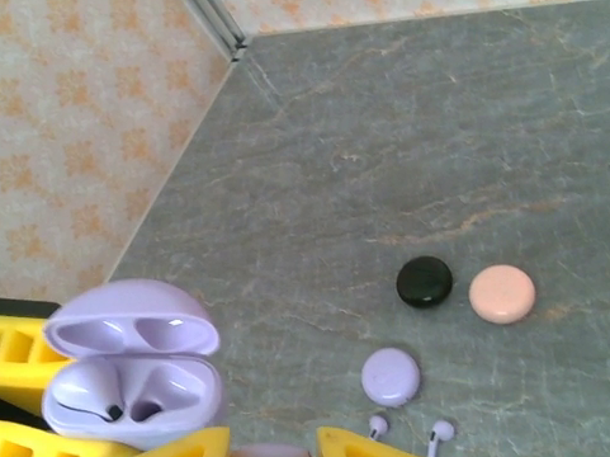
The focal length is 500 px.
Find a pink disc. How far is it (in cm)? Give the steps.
Pixel: (502, 290)
Edges: (502, 265), (502, 324)
Span in the image = 324 - 265 = 59 px
Physical span ≈ 4.8 cm
Depth = focal length * physical span / span in the image = 500 * 4.8 / 59 = 40.7 cm
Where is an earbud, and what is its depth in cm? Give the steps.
Pixel: (85, 387)
Edges: (57, 374), (121, 394)
Span in the image = sqrt((121 - 57)^2 + (394 - 374)^2) = 67 px
Physical span ≈ 1.8 cm
Depth = focal length * physical span / span in the image = 500 * 1.8 / 67 = 13.4 cm
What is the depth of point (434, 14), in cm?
62.2
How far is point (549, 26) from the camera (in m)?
0.52
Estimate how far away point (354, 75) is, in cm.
64.0
